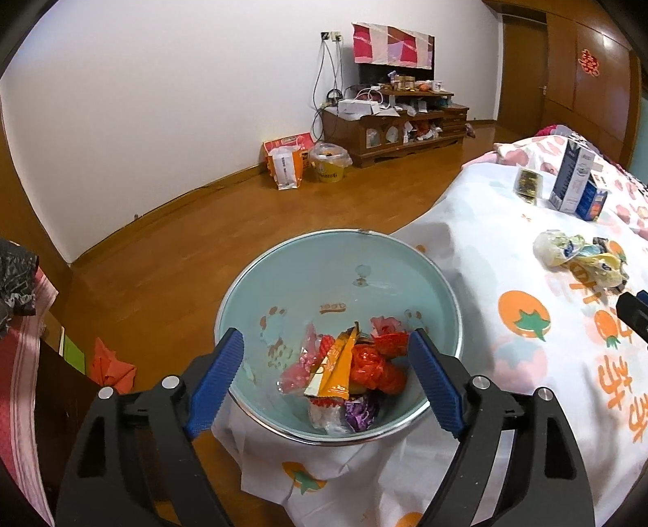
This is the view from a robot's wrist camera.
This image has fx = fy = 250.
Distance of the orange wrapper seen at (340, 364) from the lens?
29.5 cm
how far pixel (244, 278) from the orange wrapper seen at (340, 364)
15.6 cm
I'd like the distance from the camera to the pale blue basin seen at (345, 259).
30.8 cm
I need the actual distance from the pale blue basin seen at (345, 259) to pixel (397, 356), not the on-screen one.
14.4 cm
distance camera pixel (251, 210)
147.5 cm
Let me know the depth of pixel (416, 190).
150.9 cm
